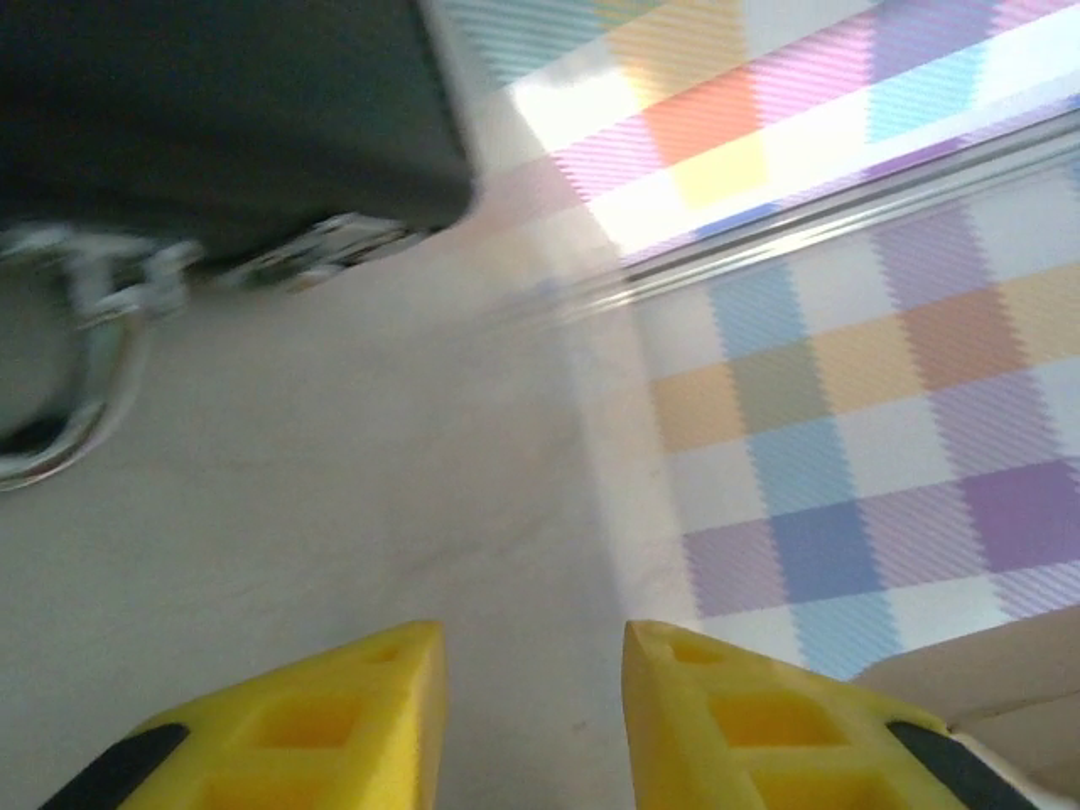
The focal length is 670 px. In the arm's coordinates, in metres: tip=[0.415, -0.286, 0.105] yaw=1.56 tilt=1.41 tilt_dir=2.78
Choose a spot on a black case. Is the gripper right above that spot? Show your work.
Black case: at (203, 102)
Where the gripper would land: (110, 736)
Gap right in the picture ≈ -0.067 m, after correcting for the viewing angle (in raw pixels, the point is right of the landing spot)
Gap up in the picture ≈ 0.062 m
Picture right, in the arm's axes = (cos(yaw), sin(yaw)) = (cos(1.56), sin(1.56)) = (0.011, 1.000)
Picture up, in the arm's axes = (-sin(yaw), cos(yaw)) = (-1.000, 0.011)
Move = gap right × picture right + gap up × picture up = -0.067 × (0.011, 1.000) + 0.062 × (-1.000, 0.011) = (-0.063, -0.066) m
New position = tip + move = (0.415, -0.286) + (-0.063, -0.066) = (0.352, -0.352) m
Distance to move = √((-0.063)² + (-0.066)²) = 0.091 m
Lined up (within 0.02 m)? 0.091 ≥ 0.02, so no
